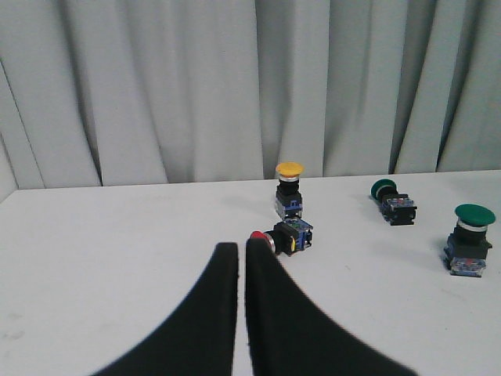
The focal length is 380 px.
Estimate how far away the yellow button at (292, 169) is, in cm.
51.6
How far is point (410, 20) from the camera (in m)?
0.580
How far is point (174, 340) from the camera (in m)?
0.068
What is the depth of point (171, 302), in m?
0.418
